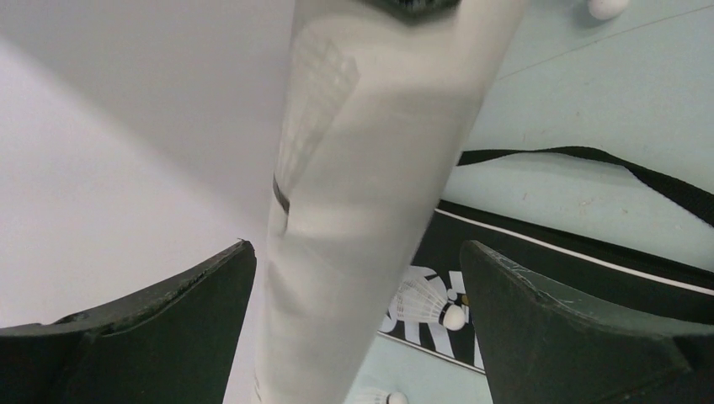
Question: On which side, left or right, of the fingers is the bag near <655, 288>?
[A] left [B] right
Answer: B

Question: How far does the hand need to go straight ahead to be even with the bag near <655, 288>?
[A] 30 mm [B] 4 mm [C] 15 mm [D] 7 mm
Answer: A

Question: How far ahead of the fingertips is the white shuttlecock near <423, 305>, measured along the gripper's pointing direction?
[A] 106 mm [B] 59 mm
Answer: A

Question: Right or left: which way to slide the gripper toward the white shuttlecock near <423, 305>?
[A] left [B] right
Answer: B

Question: can u tell if the long white tube is left or right of gripper
[A] left [B] right
Answer: B

Question: Checking: how far is the long white tube from my camera right now?
[A] 93 mm [B] 55 mm
Answer: A

